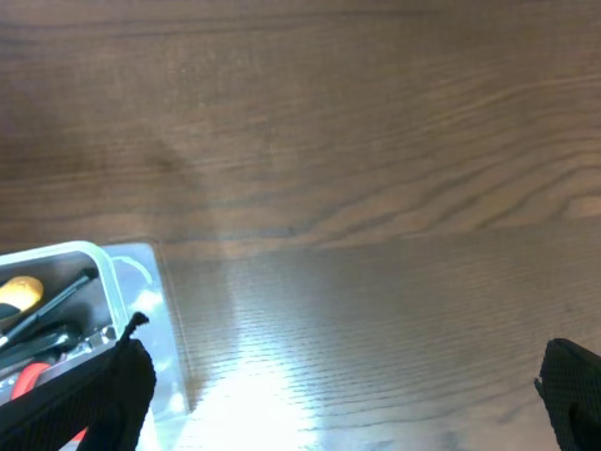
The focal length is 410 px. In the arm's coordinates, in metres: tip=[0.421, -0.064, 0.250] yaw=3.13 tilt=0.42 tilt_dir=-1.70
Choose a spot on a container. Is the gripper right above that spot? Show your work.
Container: pixel (125, 292)
Where the gripper would land: (329, 260)
Error right in the image ≈ -0.176 m
Error up in the image ≈ -0.029 m
Image right, in the arm's axes = (cos(yaw), sin(yaw)) = (cos(3.13), sin(3.13)) = (-1.000, 0.012)
Image up, in the arm's axes = (-sin(yaw), cos(yaw)) = (-0.012, -1.000)
Move = error right × image right + error up × image up = -0.176 × (-1.000, 0.012) + (-0.029) × (-0.012, -1.000) = (0.176, 0.027) m
New position = tip + move = (0.421, -0.064) + (0.176, 0.027) = (0.597, -0.037) m
Length of the move = √(0.176² + 0.027²) = 0.178 m
Lined up (within 0.02 m)? 0.178 ≥ 0.02, so no
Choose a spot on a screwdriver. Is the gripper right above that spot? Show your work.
Screwdriver: pixel (3, 300)
Where the gripper would land: (329, 260)
Error right in the image ≈ -0.256 m
Error up in the image ≈ -0.030 m
Image right, in the arm's axes = (cos(yaw), sin(yaw)) = (cos(3.13), sin(3.13)) = (-1.000, 0.012)
Image up, in the arm's axes = (-sin(yaw), cos(yaw)) = (-0.012, -1.000)
Move = error right × image right + error up × image up = -0.256 × (-1.000, 0.012) + (-0.030) × (-0.012, -1.000) = (0.256, 0.027) m
New position = tip + move = (0.421, -0.064) + (0.256, 0.027) = (0.677, -0.037) m
Length of the move = √(0.256² + 0.027²) = 0.257 m
Lined up (within 0.02 m)? 0.257 ≥ 0.02, so no
